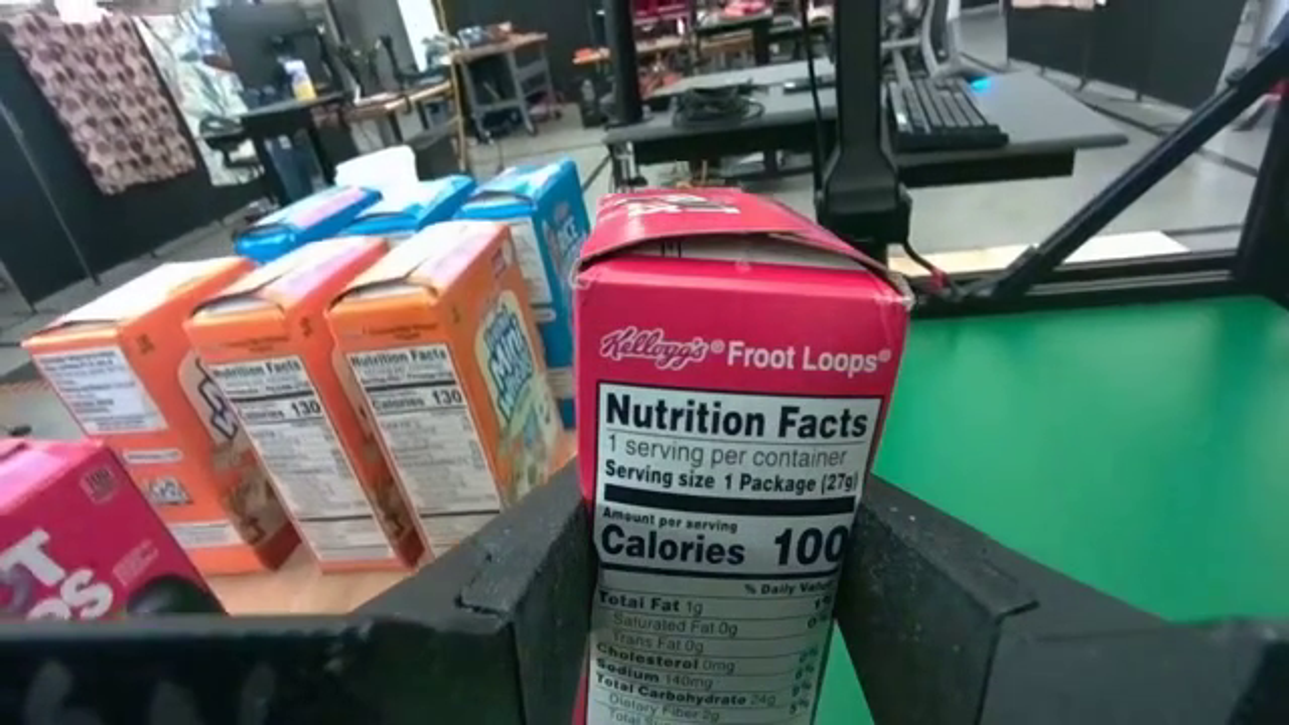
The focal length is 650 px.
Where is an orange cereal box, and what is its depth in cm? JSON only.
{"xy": [432, 323], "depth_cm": 20.8}
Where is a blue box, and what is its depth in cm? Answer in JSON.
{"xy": [530, 200], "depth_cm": 28.7}
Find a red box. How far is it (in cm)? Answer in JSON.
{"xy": [95, 564], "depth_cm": 14.9}
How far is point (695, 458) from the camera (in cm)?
8.3
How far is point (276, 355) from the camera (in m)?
0.222
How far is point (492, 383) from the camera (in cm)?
23.5
